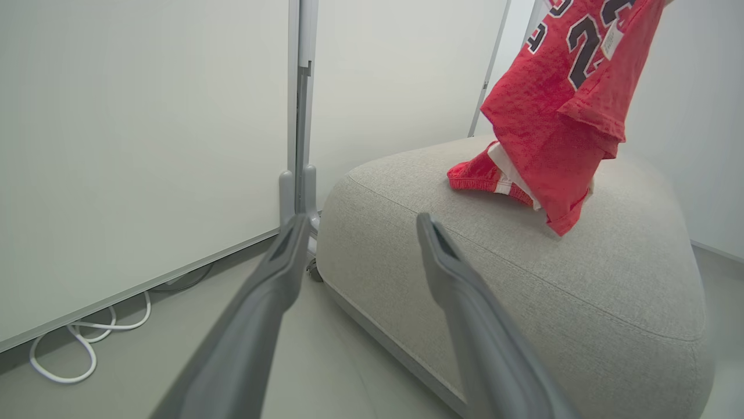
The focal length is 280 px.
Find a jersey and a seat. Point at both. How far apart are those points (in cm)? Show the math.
Jersey: pixel (564, 88), depth ≈ 29.9 cm
Seat: pixel (523, 291), depth ≈ 32.1 cm
Offset in the image plane ≈ 22.8 cm
Depth offset = 32.1 - 29.9 = 2.2 cm
Straight-line distance = √(offset in the image plane² + depth offset²) = √(22.8² + 2.2²) = 22.9 cm
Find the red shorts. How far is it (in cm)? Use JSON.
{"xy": [482, 174], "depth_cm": 41.8}
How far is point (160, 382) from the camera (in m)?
0.47
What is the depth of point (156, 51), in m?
0.43
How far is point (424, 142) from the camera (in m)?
1.21
